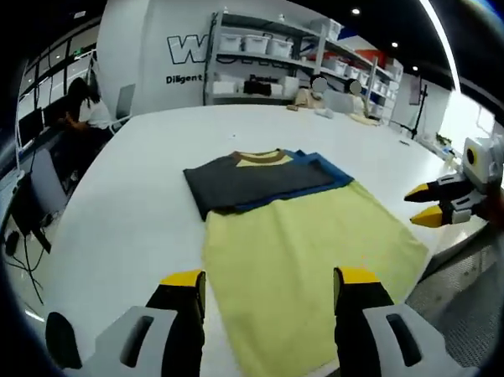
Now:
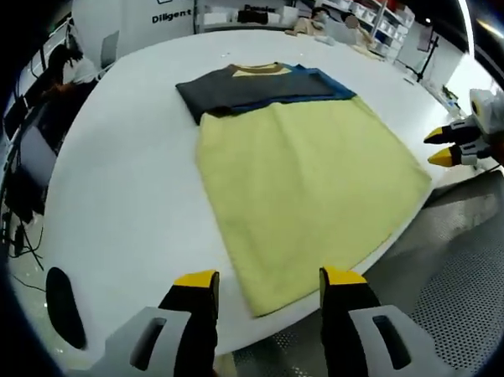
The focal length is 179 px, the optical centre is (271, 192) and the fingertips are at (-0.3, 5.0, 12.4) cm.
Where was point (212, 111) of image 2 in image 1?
[217, 208]
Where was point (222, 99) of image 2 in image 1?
[227, 196]
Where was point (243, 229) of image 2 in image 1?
[245, 324]
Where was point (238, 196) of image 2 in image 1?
[241, 296]
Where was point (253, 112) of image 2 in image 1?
[256, 210]
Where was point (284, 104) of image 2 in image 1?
[285, 200]
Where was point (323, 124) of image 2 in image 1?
[321, 219]
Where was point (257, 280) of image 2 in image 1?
[257, 367]
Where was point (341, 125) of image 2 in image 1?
[339, 214]
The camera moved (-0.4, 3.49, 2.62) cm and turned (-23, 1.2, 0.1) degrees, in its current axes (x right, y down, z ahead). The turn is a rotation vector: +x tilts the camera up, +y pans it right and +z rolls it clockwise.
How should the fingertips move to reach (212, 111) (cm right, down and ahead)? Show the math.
Match in image 1: (217, 208)
Lens distortion: too large to triangulate
Estimated depth ≈ 22.3 cm
Right of the camera ≈ -8.3 cm
Down from the camera ≈ -11.4 cm
From the fingertips = (right, down, depth) − fingertips = (-8.3, -11.4, 22.3) − (-0.3, 5.0, 12.4) = (-8.0, -16.4, 9.9) cm
Between the fingers? no
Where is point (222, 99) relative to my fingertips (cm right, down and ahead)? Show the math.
Match in image 1: (227, 196)
Lens distortion: too large to triangulate
Estimated depth ≈ 24.0 cm
Right of the camera ≈ -7.5 cm
Down from the camera ≈ -14.2 cm
From the fingertips = (right, down, depth) − fingertips = (-7.5, -14.2, 24.0) − (-0.3, 5.0, 12.4) = (-7.2, -19.2, 11.6) cm
Between the fingers? no
